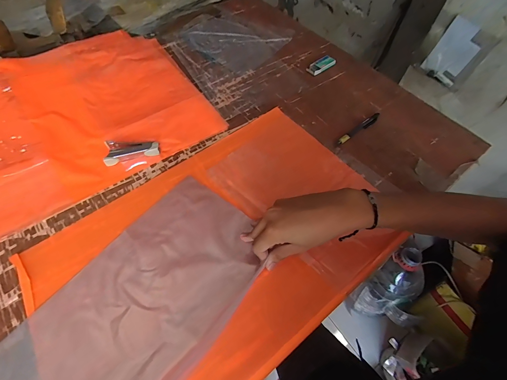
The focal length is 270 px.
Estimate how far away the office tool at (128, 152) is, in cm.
46.8
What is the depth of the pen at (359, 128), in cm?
52.6
